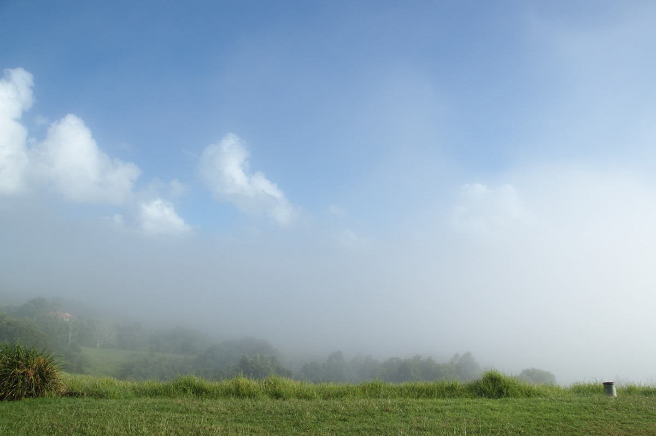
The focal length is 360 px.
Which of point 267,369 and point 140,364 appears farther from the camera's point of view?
point 140,364

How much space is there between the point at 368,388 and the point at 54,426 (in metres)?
8.58

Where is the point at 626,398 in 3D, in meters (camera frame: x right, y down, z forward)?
(8.64, 5.22, 10.53)

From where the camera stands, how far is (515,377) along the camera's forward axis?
491 inches

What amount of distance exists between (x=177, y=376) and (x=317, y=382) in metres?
4.90

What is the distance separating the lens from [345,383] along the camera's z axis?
42.5 feet

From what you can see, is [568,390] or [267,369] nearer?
[568,390]

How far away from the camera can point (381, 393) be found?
12.1 metres

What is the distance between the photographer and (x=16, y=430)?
733 cm

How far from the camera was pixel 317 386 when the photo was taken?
40.9 ft

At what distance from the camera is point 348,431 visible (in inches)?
292

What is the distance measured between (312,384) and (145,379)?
6.59 meters

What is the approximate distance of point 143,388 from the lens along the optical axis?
40.5 feet

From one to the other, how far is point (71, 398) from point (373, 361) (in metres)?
59.6

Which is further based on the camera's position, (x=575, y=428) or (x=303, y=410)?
(x=303, y=410)

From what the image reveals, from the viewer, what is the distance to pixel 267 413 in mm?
8828

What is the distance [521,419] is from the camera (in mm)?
8289

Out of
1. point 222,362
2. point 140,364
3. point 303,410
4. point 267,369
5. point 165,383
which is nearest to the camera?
point 303,410

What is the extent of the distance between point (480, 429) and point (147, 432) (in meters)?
6.65

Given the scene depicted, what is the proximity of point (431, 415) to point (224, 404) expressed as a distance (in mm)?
5456

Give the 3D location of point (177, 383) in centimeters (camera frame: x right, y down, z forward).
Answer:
(-511, 563, 1240)

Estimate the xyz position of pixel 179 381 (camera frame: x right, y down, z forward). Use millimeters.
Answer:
(-5095, 5581, 12461)

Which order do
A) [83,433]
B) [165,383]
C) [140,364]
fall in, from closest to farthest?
[83,433]
[165,383]
[140,364]
